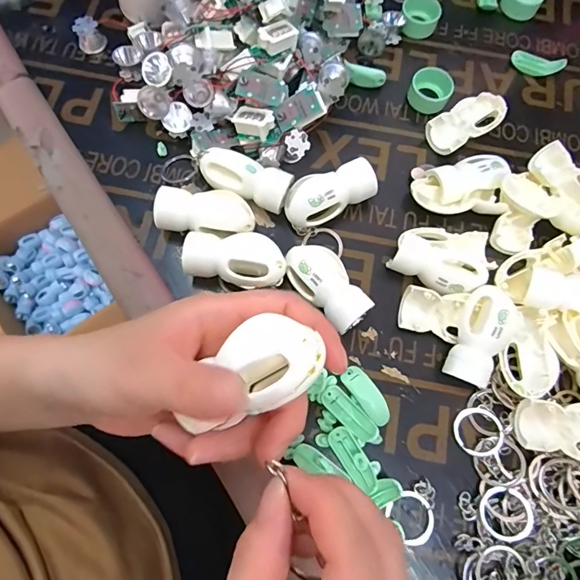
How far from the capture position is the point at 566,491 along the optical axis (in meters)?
0.260

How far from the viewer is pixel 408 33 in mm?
361

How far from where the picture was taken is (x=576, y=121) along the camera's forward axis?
0.349 metres

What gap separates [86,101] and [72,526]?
1.049 ft

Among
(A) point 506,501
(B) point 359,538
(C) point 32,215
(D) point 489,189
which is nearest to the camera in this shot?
(B) point 359,538

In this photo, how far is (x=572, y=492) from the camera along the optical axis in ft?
0.847

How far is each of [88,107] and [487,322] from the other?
13.35 inches

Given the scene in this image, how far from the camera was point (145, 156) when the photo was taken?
0.324m

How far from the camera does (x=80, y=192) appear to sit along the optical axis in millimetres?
302

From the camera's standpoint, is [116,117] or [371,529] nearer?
[371,529]

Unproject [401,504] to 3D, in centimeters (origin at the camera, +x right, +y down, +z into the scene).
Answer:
(6.9, 13.3, 25.9)

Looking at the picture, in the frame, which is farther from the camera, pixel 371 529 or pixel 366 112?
pixel 366 112

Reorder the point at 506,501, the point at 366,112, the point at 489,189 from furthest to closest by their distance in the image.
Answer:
the point at 366,112
the point at 489,189
the point at 506,501

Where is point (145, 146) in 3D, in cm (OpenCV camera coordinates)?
(-11.3, -11.2, 32.6)

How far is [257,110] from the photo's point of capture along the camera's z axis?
300 mm

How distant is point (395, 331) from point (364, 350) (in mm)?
27

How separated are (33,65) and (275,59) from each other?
20.3 centimetres

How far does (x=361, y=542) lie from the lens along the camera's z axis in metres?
0.139

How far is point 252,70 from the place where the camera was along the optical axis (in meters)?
0.304

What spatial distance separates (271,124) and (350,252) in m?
0.108

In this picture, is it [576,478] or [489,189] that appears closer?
[576,478]

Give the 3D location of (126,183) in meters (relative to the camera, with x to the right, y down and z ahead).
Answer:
(-0.124, -0.081, 0.318)

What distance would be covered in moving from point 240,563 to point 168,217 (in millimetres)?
212
